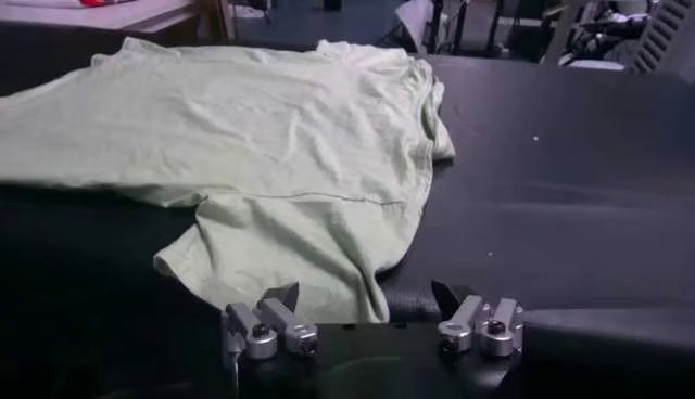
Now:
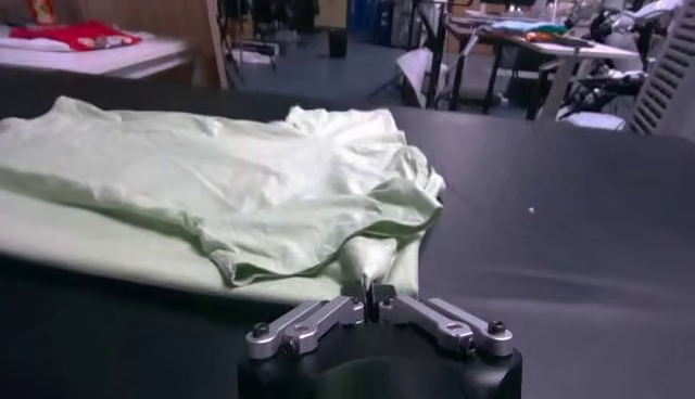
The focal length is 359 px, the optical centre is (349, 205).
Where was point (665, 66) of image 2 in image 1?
[667, 7]
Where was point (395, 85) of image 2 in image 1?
[393, 37]
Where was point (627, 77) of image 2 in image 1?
[630, 20]
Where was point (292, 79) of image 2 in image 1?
[288, 34]
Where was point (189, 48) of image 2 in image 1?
[194, 2]
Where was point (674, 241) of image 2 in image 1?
[654, 158]
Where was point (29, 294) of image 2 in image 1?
[137, 205]
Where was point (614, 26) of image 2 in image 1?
out of view
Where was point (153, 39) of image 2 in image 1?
out of view
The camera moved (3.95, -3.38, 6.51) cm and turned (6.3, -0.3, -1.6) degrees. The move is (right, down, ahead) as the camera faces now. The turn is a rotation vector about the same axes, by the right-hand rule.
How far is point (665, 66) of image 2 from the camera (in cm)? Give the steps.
Match in image 1: (667, 7)
Lens distortion: small
Without the rotation = (667, 7) rotated by (-6.3, 0.3, 1.6) degrees = (659, 63)
Parallax in x = 659 - 665 = -6 px, too small to triangulate
Depth by eye: about 106.4 cm
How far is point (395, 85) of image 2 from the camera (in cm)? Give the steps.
Match in image 1: (393, 37)
Lens distortion: small
Without the rotation = (393, 37) rotated by (-6.3, 0.3, 1.6) degrees = (397, 84)
Parallax in x = 397 - 395 = 2 px, too small to triangulate
Depth by eye: about 380.7 cm
